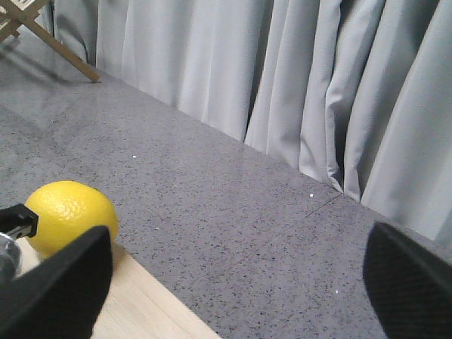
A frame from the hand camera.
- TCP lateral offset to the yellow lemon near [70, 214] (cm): 13 to the left
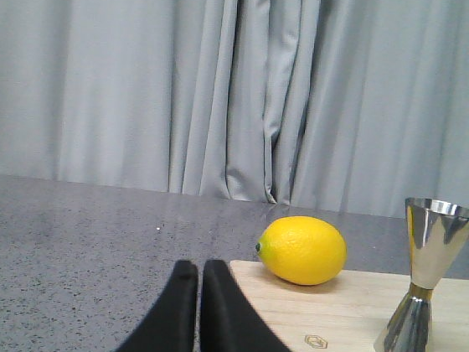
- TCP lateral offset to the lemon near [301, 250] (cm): 9 to the right
